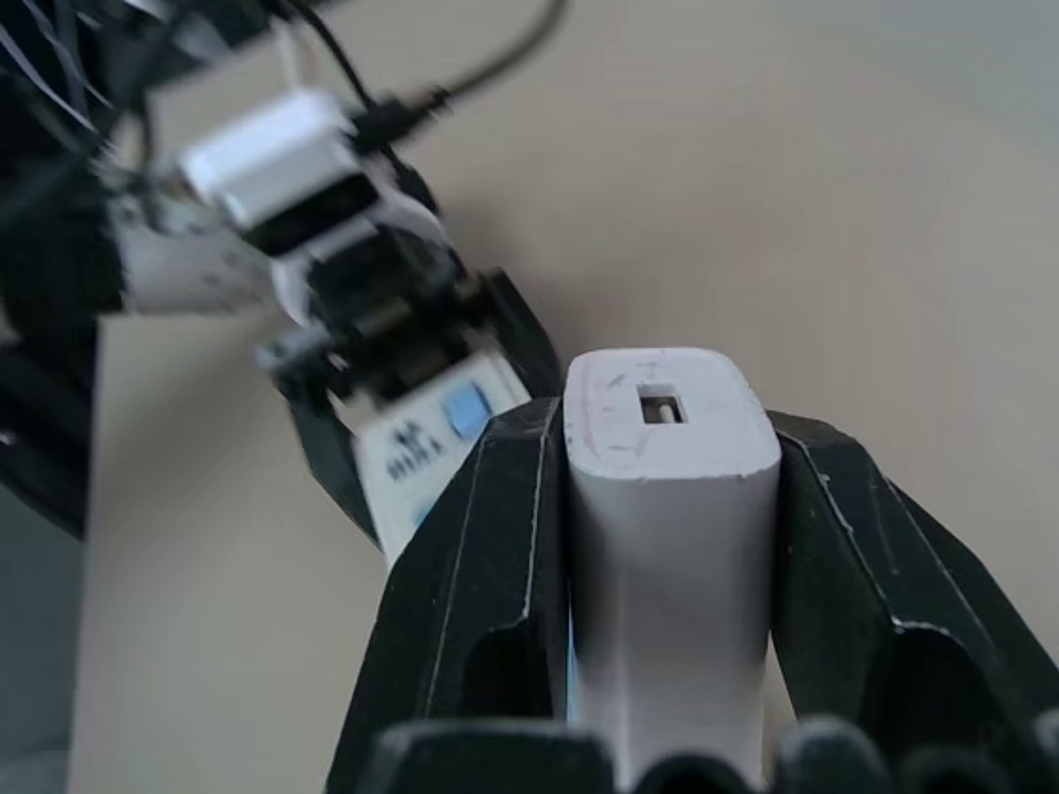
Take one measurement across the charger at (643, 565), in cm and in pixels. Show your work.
Actual size ~ 2.1 cm
Endpoints: (575, 566), (770, 564)
Size in the image = sqrt((770 - 575)**2 + (566 - 564)**2) = 195 px
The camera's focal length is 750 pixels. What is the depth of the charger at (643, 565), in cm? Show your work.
Depth = focal length * actual size / size in the image = 750 * 2.1 / 195 = 8.1 cm
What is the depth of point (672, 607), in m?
0.079
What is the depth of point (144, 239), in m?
0.276
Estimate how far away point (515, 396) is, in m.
0.228
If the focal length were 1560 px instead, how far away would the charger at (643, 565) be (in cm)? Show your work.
Depth = focal length * actual size / size in the image = 1560 * 2.1 / 195 = 16.8 cm
